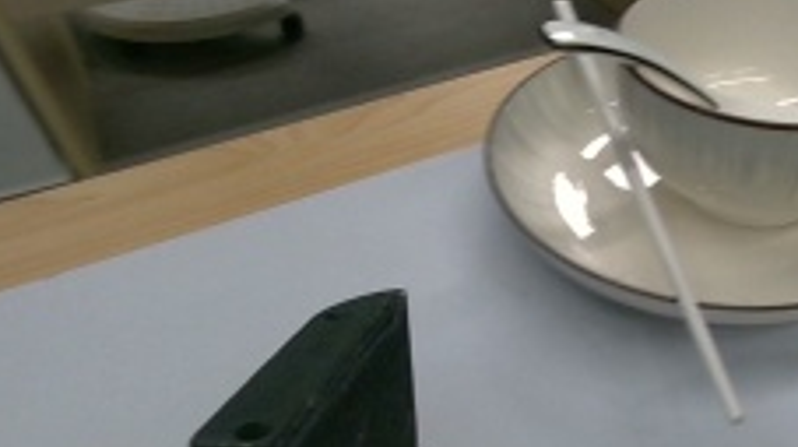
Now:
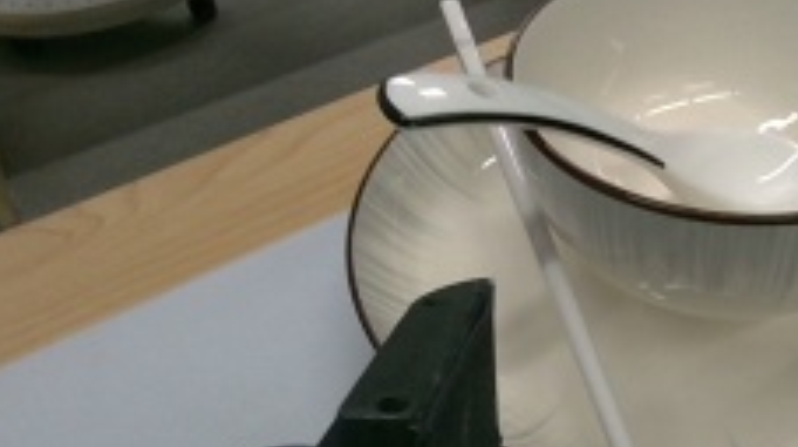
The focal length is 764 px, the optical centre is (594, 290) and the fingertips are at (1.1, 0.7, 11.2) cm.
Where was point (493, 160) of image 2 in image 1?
[591, 110]
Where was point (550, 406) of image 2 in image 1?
[623, 270]
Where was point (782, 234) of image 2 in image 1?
[794, 138]
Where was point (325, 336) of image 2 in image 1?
[437, 241]
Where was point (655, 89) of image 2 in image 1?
[713, 70]
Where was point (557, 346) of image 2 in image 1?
[636, 232]
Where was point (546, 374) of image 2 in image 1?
[623, 252]
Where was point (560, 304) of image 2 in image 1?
[641, 204]
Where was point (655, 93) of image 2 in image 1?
[713, 72]
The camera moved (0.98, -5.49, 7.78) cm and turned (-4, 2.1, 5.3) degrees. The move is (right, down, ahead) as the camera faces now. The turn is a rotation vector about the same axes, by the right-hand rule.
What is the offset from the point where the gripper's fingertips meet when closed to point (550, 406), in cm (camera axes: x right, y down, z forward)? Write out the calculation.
Match in image 1: (623, 270)
Lens distortion: small
Without the rotation = (623, 270) rotated by (4, -2.1, -5.3) degrees = (591, 215)
Shift in y = 215 - 406 = -191 px
Pixels from centre = 215 - 290 = -75 px
Depth = (focal length * move down - pixels from centre * move ahead) / shift = (764 * (-5.49) - (-75) * 7.78) / (-191) = (-4194.36 - (-583.5)) / (-191) = -3610.86 / (-191) = 18.9 cm
Right of the camera = (x - centre x) * depth / focal length = (550 - 594) * 18.9 / 764 = -1.1 cm
Down from the camera = (y - centre y) * depth / focal length = (406 - 290) * 18.9 / 764 = 2.9 cm
From the fingertips = (right, down, depth) - fingertips = (-1.1, 2.9, 18.9) - (1.1, 0.7, 11.2) = (-2.2, 2.2, 7.7) cm
If I closed now, would that point be between the fingertips? no
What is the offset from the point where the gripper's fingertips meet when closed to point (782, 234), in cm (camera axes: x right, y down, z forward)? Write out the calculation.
Match in image 1: (794, 138)
Lens distortion: small
Without the rotation = (794, 138) rotated by (4, -2.1, -5.3) degrees = (750, 66)
Shift in y = 66 - 234 = -168 px
Pixels from centre = 66 - 290 = -224 px
Depth = (focal length * move down - pixels from centre * move ahead) / shift = (764 * (-5.49) - (-224) * 7.78) / (-168) = (-4194.36 - (-1742.72)) / (-168) = -2451.64 / (-168) = 14.6 cm
Right of the camera = (x - centre x) * depth / focal length = (782 - 594) * 14.6 / 764 = 3.6 cm
Down from the camera = (y - centre y) * depth / focal length = (234 - 290) * 14.6 / 764 = -1.1 cm
From the fingertips = (right, down, depth) - fingertips = (3.6, -1.1, 14.6) - (1.1, 0.7, 11.2) = (2.5, -1.8, 3.4) cm
If I closed now, would that point be between the fingertips? no
